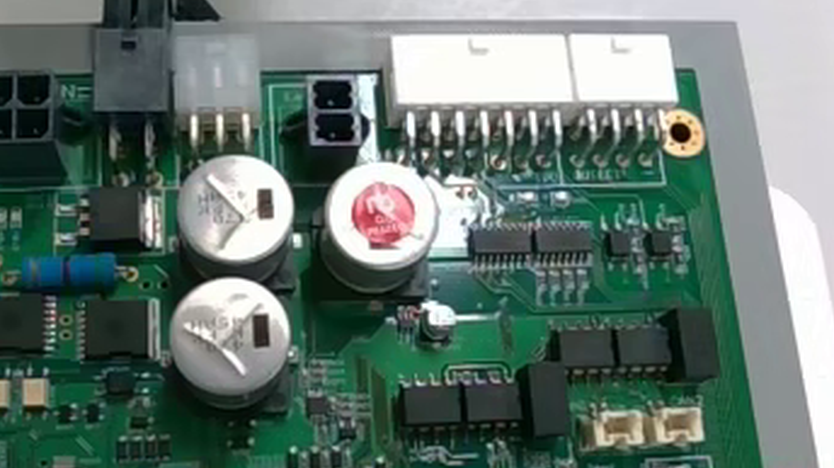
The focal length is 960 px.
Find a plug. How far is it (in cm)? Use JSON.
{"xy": [129, 64], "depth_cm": 15.2}
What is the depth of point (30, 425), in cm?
14.9
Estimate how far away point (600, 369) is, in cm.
15.5
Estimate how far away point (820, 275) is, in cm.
21.1
